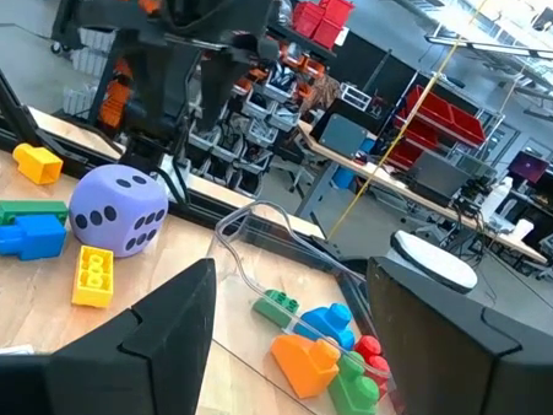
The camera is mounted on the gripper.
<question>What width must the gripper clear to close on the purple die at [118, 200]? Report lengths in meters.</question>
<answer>0.101 m</answer>
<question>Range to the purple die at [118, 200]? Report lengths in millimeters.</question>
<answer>413 mm</answer>
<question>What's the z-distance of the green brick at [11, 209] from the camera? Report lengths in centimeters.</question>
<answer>38.4 cm</answer>
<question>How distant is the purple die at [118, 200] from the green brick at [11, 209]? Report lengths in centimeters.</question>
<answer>10.0 cm</answer>
